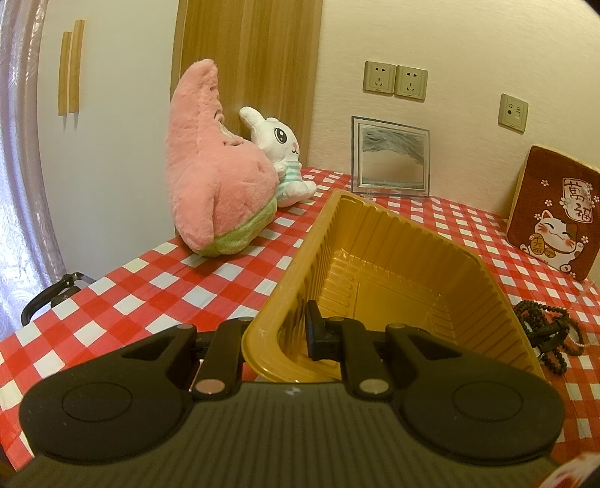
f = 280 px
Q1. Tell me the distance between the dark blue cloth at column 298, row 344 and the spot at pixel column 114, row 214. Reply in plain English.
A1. There isn't a dark blue cloth in this view.

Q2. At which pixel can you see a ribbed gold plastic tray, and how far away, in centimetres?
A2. column 394, row 262, 32.1 cm

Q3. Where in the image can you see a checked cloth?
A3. column 149, row 293

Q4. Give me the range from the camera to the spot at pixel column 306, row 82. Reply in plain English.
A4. Roughly 65.4 cm.

